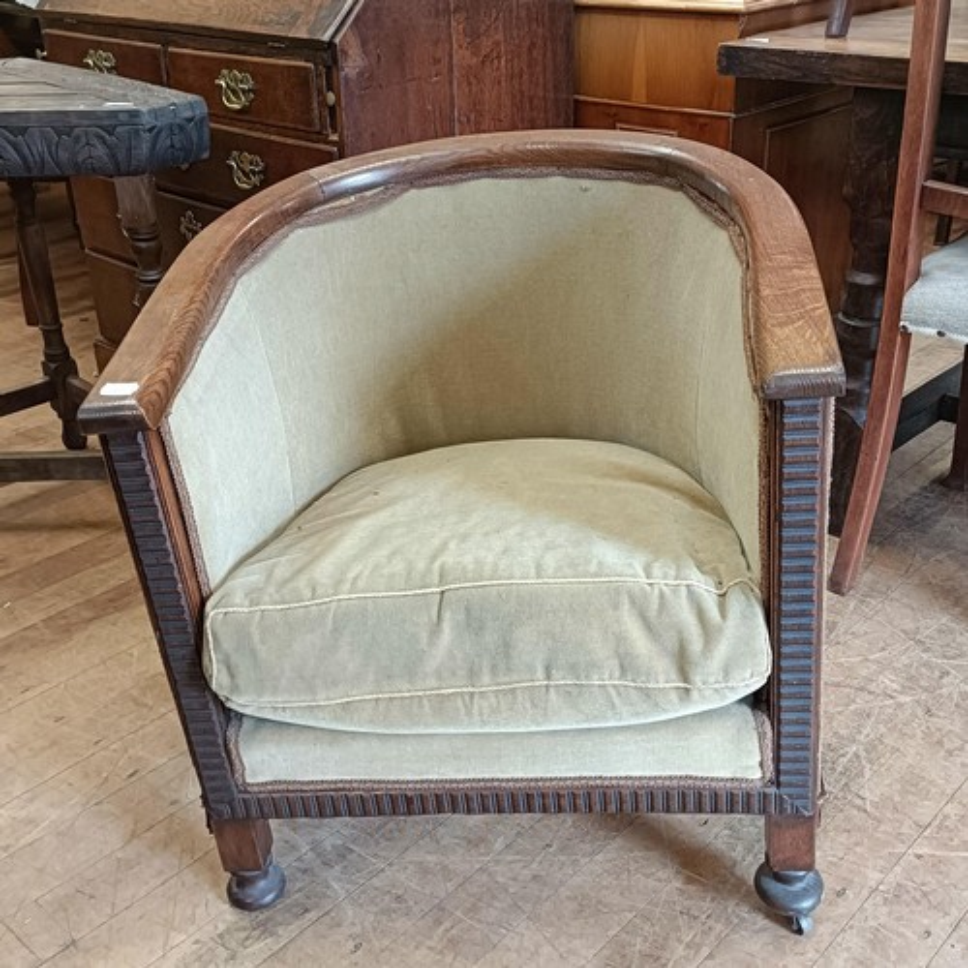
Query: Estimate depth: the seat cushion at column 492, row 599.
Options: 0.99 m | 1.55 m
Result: 1.55 m
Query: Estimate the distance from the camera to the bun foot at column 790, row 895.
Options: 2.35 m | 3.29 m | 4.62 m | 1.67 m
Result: 1.67 m
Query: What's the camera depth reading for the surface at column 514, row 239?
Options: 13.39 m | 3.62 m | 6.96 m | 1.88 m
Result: 1.88 m
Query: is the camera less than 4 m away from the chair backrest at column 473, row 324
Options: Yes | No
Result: Yes
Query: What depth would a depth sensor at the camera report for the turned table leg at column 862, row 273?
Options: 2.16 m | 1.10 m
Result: 2.16 m
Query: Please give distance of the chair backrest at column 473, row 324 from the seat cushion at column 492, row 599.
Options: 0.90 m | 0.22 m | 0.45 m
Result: 0.45 m
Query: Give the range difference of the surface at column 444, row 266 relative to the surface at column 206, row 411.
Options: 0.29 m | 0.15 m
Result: 0.29 m
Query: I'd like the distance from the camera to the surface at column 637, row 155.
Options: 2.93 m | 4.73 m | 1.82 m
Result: 1.82 m
